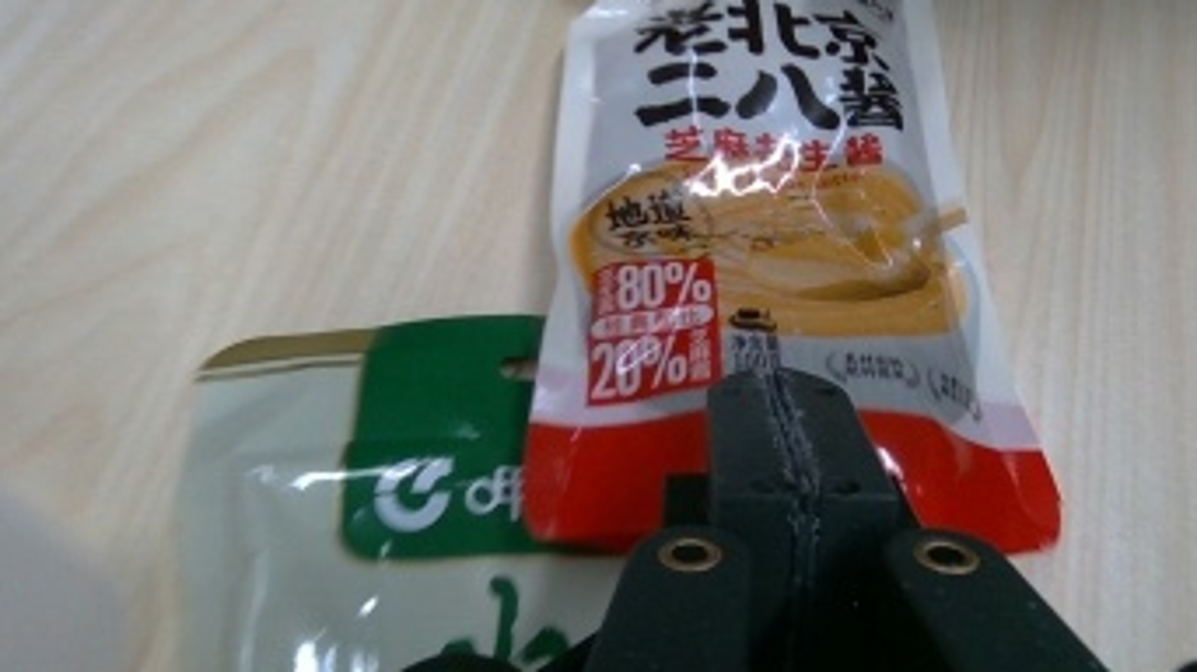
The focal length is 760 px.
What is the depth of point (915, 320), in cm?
13.5
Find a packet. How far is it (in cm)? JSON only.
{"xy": [768, 246], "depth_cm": 14.0}
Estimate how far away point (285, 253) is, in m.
0.15
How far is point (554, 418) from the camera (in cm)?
12.4
